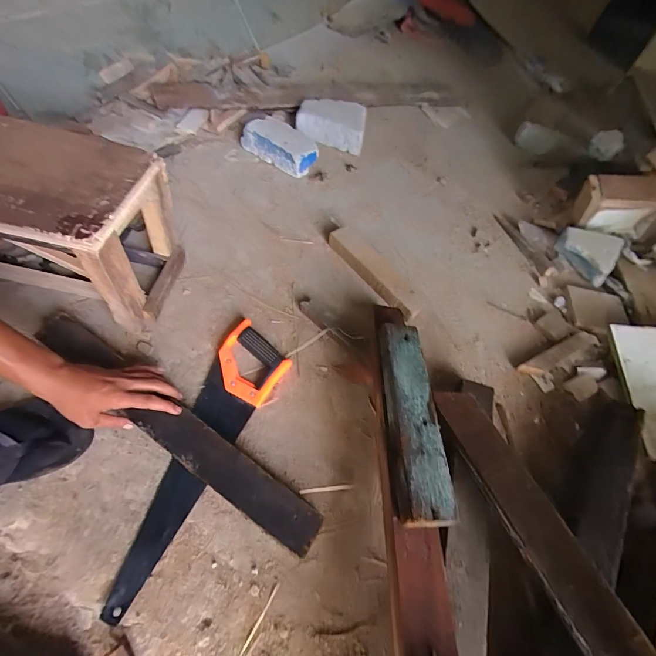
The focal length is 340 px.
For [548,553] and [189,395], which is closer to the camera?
[548,553]

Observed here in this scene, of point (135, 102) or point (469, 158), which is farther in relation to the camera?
point (469, 158)

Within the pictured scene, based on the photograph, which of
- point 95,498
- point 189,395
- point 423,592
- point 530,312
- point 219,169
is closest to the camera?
point 423,592

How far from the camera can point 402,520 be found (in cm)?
42.7

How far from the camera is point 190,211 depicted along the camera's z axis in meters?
0.800

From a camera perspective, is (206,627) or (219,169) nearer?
(206,627)

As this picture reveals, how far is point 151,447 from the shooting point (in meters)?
0.515

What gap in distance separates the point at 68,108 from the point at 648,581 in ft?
4.988

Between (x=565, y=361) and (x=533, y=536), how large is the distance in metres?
0.393

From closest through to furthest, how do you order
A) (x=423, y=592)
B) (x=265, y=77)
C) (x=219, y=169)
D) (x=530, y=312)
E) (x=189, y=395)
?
1. (x=423, y=592)
2. (x=189, y=395)
3. (x=530, y=312)
4. (x=219, y=169)
5. (x=265, y=77)

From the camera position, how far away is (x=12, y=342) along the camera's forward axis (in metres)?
0.419

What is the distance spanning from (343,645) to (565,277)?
2.822ft

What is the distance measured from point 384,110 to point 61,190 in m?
1.099

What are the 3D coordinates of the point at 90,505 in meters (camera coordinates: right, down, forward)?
(-0.327, 0.244, 0.470)

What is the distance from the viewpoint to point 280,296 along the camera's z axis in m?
0.705

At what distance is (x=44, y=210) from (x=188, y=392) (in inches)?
12.73

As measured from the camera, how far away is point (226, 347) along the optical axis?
606 mm

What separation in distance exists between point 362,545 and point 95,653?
1.146 ft

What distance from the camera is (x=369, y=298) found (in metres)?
0.707

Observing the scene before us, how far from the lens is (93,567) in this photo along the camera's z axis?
0.435m

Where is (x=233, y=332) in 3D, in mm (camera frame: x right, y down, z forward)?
(-171, 8, 620)

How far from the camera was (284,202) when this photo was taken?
875 mm

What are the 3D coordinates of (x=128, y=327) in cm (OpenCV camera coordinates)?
(-34.0, -0.2, 58.4)
